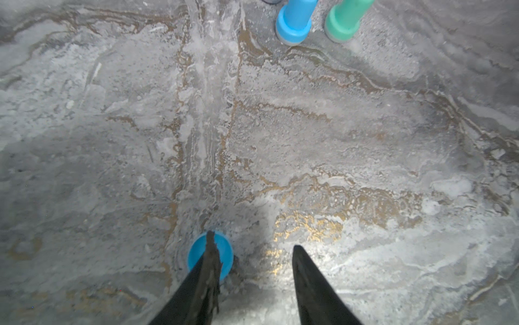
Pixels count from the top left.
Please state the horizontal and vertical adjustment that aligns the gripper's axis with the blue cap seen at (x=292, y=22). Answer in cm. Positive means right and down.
+2.6, -10.7

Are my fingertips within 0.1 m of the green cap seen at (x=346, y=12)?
No.

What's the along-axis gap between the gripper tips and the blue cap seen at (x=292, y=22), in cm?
9.0

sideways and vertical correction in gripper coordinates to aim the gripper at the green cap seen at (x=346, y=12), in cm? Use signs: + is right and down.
+6.5, -11.3

